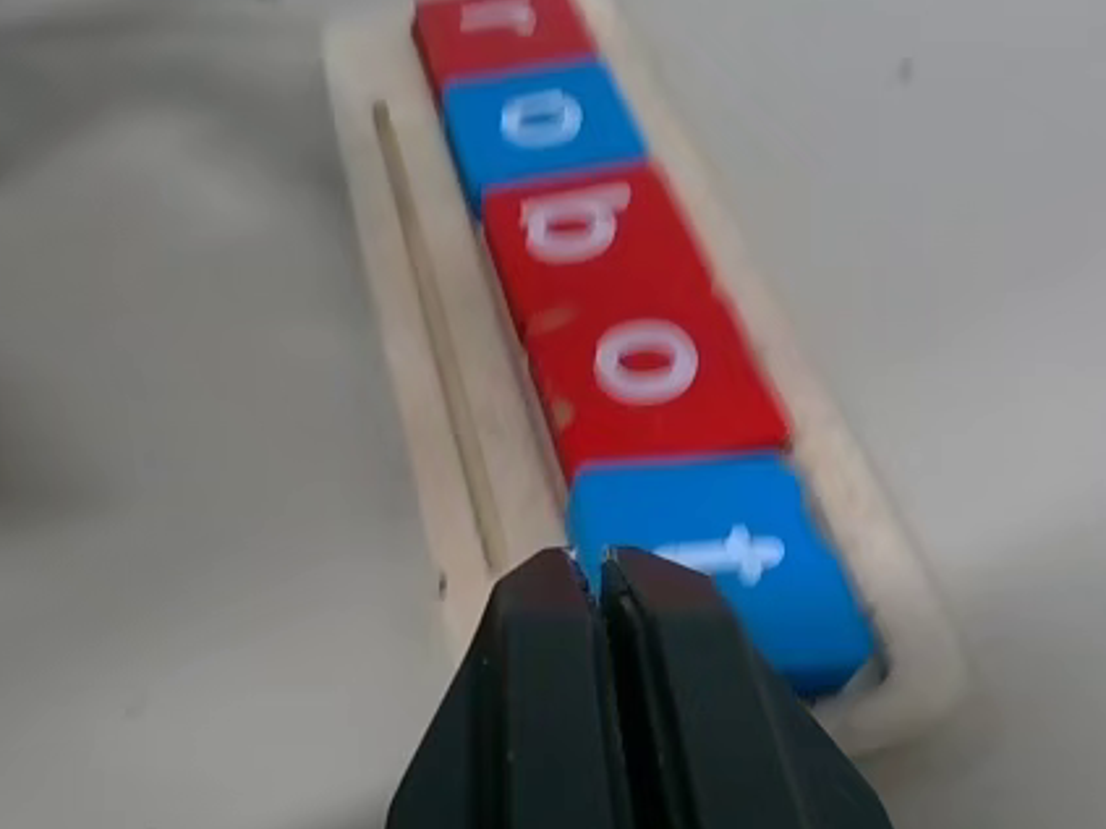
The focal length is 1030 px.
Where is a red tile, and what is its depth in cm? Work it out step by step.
Position in the image: (482, 30)
Opposite edges: (416, 45), (579, 10)
Span in pixels = sqrt((579 - 416)**2 + (45 - 10)**2) = 167 px
Actual span ~ 3.4 cm
Distance = focal length * actual span / span in pixels = 1030 * 3.4 / 167 = 21.0 cm
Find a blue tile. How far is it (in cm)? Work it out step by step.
Position in the image: (730, 516)
Opposite edges: (588, 468), (867, 618)
Span in pixels = sqrt((867 - 588)**2 + (618 - 468)**2) = 317 px
Actual span ~ 4.0 cm
Distance = focal length * actual span / span in pixels = 1030 * 4.0 / 317 = 13.0 cm
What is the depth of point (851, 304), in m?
0.17
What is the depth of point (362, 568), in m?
0.15
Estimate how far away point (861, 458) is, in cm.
15.0
